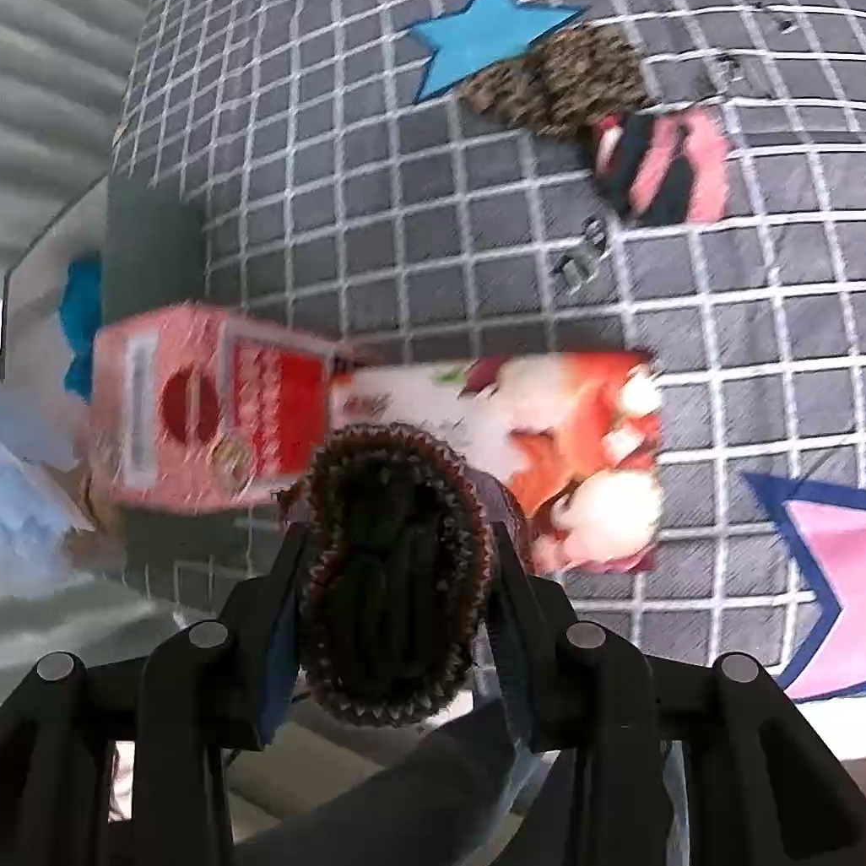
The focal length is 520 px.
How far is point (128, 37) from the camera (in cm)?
91.2
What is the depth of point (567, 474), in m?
0.19
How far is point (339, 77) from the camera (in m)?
0.33
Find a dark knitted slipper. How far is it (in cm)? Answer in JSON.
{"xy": [398, 581], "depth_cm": 8.6}
